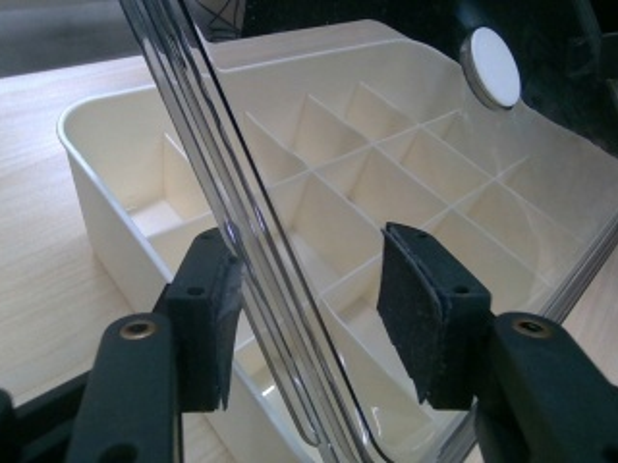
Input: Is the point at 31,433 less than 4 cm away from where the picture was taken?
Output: no
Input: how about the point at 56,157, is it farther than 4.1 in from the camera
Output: yes
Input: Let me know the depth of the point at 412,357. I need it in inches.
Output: About 3.5 in.
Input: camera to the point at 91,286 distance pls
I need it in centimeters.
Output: It's about 20.6 cm away.
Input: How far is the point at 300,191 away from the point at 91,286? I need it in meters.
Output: About 0.124 m apart.
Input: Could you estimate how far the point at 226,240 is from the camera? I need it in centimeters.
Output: Approximately 8.8 cm.
